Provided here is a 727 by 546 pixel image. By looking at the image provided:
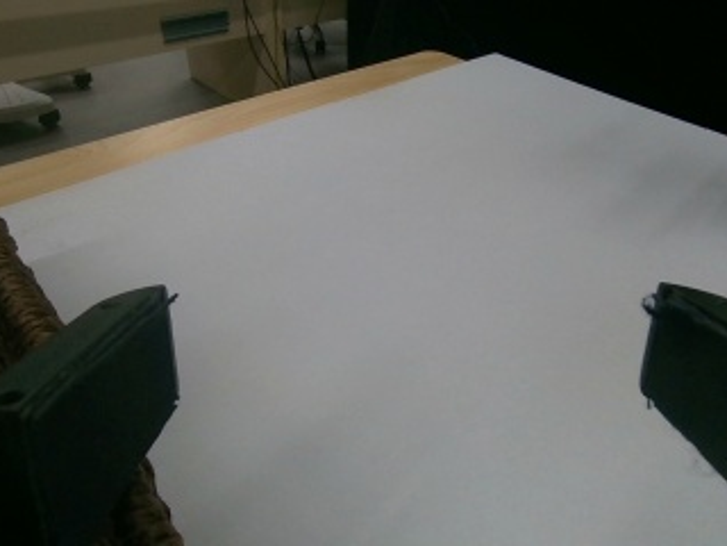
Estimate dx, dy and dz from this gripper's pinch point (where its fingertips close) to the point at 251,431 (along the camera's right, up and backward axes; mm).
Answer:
(-59, -64, -108)

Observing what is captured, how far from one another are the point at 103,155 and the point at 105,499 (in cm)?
43.0

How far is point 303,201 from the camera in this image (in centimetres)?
36.3

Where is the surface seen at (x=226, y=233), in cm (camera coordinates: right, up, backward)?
(-9.2, 2.7, -32.8)

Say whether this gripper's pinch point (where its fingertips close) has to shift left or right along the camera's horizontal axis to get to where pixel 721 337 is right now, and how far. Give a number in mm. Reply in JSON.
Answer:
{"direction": "right", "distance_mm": 46}

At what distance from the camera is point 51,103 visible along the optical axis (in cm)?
161.3

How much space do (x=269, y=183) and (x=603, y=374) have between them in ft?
0.855

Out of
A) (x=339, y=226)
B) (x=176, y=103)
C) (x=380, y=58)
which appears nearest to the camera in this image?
(x=339, y=226)

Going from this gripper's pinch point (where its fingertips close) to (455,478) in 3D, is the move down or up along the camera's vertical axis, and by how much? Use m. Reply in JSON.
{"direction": "down", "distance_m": 0.081}

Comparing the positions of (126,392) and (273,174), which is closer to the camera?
(126,392)

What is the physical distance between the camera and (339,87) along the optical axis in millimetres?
584

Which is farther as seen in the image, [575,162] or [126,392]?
[575,162]

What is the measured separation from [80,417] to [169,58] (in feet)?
8.271

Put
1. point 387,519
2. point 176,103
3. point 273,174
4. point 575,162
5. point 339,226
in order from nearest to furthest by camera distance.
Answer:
point 387,519
point 339,226
point 273,174
point 575,162
point 176,103

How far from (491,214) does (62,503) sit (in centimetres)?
34.4

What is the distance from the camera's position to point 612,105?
55.2cm

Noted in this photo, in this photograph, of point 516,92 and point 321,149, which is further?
point 516,92

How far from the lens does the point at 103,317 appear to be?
0.255ft

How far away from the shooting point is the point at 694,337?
0.080 meters

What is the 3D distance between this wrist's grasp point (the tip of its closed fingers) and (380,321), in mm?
166

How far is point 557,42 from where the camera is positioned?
112.9 cm

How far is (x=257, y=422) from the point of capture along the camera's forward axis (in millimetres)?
225

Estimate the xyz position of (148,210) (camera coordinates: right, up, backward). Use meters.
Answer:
(-0.149, 0.043, -0.340)

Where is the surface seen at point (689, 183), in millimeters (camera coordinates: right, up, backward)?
(284, 78, -430)

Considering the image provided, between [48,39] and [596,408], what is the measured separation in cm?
144.5

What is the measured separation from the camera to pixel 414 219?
35.6 cm

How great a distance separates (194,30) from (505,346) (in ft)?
4.912
